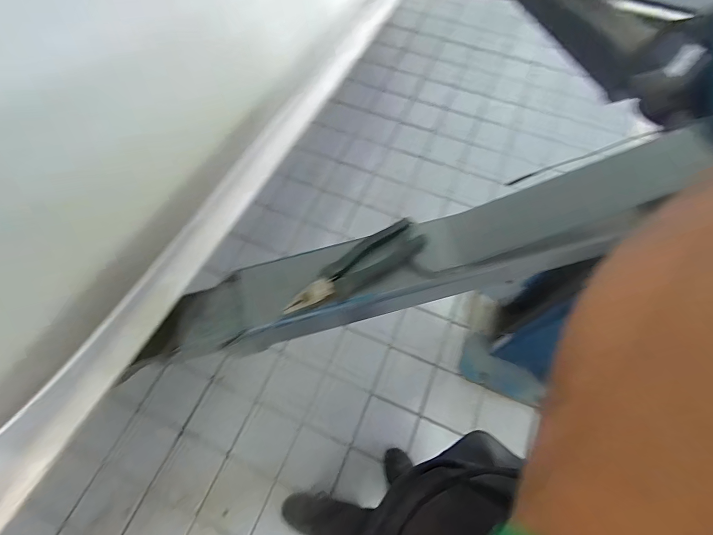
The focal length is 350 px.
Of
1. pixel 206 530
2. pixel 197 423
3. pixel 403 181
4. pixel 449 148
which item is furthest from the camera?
pixel 449 148

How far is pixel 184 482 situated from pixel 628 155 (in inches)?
67.43

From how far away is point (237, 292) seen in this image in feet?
1.565

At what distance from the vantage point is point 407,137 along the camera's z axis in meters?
2.204

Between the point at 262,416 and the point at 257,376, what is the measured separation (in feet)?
0.547

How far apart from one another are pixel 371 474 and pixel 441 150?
71.14 inches

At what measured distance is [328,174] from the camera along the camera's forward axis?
1964mm

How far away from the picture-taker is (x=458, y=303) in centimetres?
164.4

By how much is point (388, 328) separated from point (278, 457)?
2.338ft

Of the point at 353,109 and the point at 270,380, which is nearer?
the point at 270,380

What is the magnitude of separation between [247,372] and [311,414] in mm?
332

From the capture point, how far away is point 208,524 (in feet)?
4.230

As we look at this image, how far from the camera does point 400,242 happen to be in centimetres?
46.7

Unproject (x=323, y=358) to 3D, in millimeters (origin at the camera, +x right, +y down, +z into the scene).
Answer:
(-144, 406, 1551)

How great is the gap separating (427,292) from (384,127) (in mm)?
1924

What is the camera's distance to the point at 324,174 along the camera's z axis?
1.968m

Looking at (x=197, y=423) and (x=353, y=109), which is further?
(x=353, y=109)

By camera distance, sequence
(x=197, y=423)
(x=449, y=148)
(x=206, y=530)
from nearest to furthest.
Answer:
(x=206, y=530)
(x=197, y=423)
(x=449, y=148)

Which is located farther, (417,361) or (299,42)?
(299,42)

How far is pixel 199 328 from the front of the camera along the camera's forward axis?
1.556ft

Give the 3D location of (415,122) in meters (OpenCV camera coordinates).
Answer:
(0.371, -0.914, 2.173)

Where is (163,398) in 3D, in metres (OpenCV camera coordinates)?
(-0.791, 0.535, 1.440)

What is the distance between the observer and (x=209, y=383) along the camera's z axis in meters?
1.491
